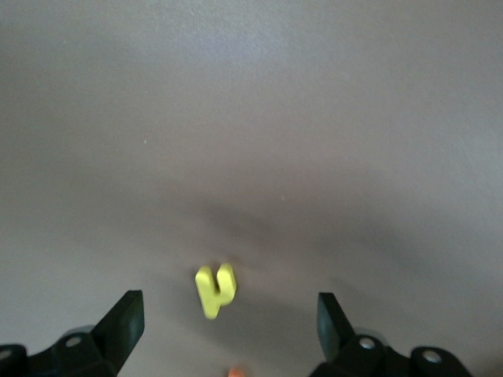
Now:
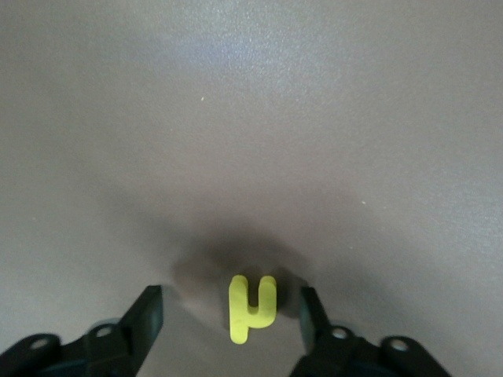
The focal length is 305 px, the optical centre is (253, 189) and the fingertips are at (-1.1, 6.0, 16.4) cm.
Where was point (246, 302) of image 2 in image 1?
[211, 287]
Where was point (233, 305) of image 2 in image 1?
[202, 289]
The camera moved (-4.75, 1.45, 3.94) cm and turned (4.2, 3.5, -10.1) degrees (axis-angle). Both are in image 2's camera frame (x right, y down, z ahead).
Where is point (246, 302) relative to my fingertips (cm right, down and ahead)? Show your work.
Match in image 1: (211, 287)
Lens distortion: small
Corrected for the turn = (211, 287) rotated by (-4.2, -3.5, 10.1) degrees = (171, 303)
Parallax in x = 171 − 246 = -75 px
Pixels from centre = 171 − 253 = -82 px
Depth = (focal length × move right − pixels from centre × move ahead) ÷ parallax = (305 × (-4.75) − (-82) × 3.94) ÷ (-75) = (-1448.75 − (-323.08)) ÷ (-75) = -1125.67 ÷ (-75) = 15.0 cm
Right of the camera = (x − centre x) × depth ÷ focal length = (246 − 253) × 15.0 ÷ 305 = -0.3 cm
Down from the camera = (y − centre y) × depth ÷ focal length = (302 − 189) × 15.0 ÷ 305 = 5.6 cm
Offset = (right, down, depth) − fingertips = (-0.3, 5.6, 15.0) − (-1.1, 6.0, 16.4) = (0.8, -0.4, -1.4) cm
Between the fingers? yes
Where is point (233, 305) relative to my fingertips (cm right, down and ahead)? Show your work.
Match in image 1: (202, 289)
Lens distortion: small
Corrected for the turn = (202, 289) rotated by (-4.2, -3.5, 10.1) degrees = (162, 303)
Parallax in x = 162 − 233 = -71 px
Pixels from centre = 162 − 253 = -91 px
Depth = (focal length × move right − pixels from centre × move ahead) ÷ parallax = (305 × (-4.75) − (-91) × 3.94) ÷ (-71) = (-1448.75 − (-358.54)) ÷ (-71) = -1090.21 ÷ (-71) = 15.4 cm
Right of the camera = (x − centre x) × depth ÷ focal length = (233 − 253) × 15.4 ÷ 305 = -1.0 cm
Down from the camera = (y − centre y) × depth ÷ focal length = (305 − 189) × 15.4 ÷ 305 = 5.9 cm
Offset = (right, down, depth) − fingertips = (-1.0, 5.9, 15.4) − (-1.1, 6.0, 16.4) = (0.1, -0.1, -1.0) cm
Between the fingers? yes
